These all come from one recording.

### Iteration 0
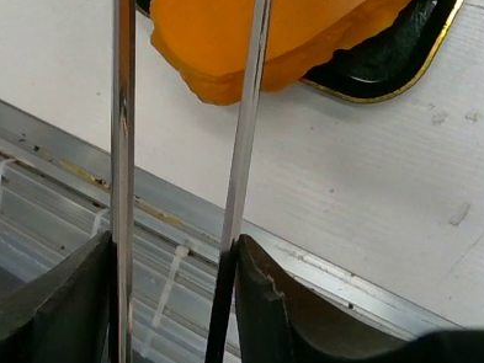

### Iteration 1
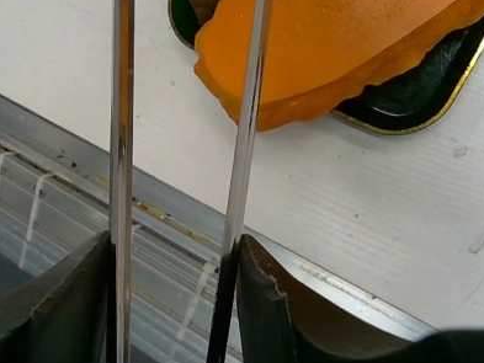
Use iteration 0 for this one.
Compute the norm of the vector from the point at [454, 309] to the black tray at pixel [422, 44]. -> About 5.7 in, straight-line.
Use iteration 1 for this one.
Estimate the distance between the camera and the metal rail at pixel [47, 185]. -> Estimated at 15.8 in.
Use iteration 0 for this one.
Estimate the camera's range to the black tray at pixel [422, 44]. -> 9.8 in.
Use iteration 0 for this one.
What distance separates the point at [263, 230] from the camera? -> 12.3 in.
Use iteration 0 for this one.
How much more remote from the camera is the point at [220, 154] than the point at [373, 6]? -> Just about 3.8 in.
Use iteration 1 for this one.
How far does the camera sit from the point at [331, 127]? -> 12.0 in.
